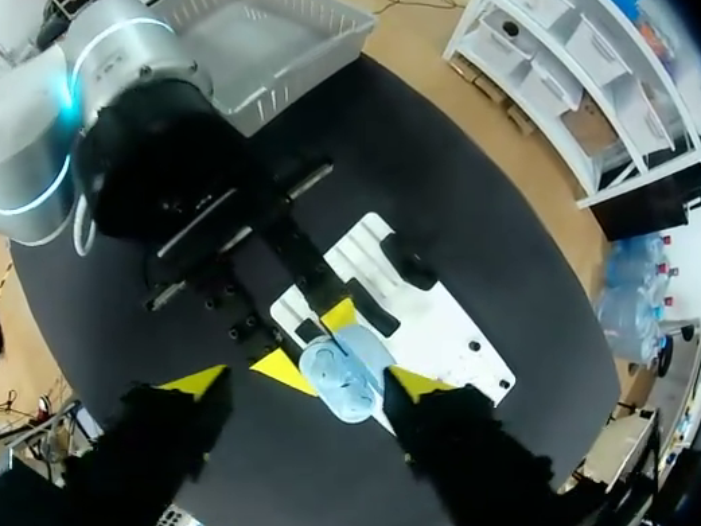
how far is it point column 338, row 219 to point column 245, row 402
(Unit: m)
Roughly 0.233 metres.
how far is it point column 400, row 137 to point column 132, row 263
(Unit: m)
Roughly 0.368 metres.
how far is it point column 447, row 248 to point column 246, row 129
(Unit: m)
Roughly 0.273 metres.
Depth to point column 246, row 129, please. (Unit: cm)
Roughly 28.9 centimetres from the viewpoint.
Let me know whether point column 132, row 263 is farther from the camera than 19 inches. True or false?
False
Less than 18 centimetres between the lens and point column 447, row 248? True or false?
False
